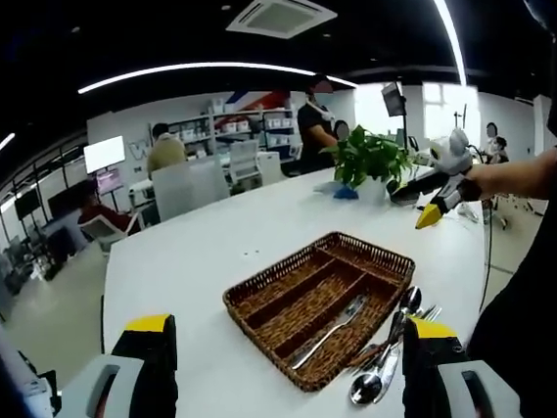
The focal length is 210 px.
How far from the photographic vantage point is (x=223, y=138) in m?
5.16

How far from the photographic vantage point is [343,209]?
0.82 metres

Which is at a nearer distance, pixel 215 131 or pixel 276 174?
pixel 276 174

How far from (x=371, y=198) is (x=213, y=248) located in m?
0.68

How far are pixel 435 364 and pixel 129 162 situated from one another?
560.7 cm

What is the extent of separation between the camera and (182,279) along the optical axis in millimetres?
508

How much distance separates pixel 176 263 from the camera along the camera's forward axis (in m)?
0.59

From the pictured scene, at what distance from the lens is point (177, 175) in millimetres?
1117

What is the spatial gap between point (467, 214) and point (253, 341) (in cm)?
92.2

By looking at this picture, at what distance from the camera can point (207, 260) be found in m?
0.58

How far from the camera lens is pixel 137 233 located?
856mm

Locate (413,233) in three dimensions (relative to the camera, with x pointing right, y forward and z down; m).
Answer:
(0.442, 0.574, 0.076)

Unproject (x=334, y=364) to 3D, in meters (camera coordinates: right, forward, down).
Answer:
(0.071, 0.212, 0.207)

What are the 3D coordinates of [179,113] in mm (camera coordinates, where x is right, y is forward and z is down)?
(-2540, 4449, -2454)

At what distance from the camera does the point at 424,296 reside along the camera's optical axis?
0.34 m

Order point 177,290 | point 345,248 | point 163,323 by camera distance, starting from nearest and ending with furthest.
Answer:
point 163,323 → point 177,290 → point 345,248

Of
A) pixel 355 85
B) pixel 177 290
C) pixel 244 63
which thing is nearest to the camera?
pixel 177 290

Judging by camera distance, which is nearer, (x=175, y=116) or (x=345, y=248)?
(x=345, y=248)

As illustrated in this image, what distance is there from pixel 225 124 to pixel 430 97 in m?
5.36

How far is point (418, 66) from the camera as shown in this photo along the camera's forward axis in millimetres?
2923

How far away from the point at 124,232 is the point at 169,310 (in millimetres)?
1641

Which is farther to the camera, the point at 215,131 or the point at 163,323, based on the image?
the point at 215,131

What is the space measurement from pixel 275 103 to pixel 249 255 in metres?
6.12
